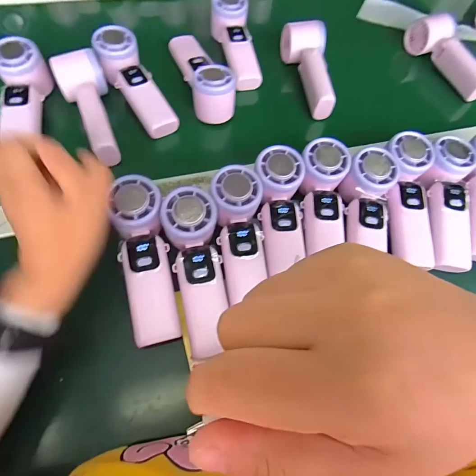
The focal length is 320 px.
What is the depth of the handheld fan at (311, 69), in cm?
47.7
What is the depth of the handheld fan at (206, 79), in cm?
45.6
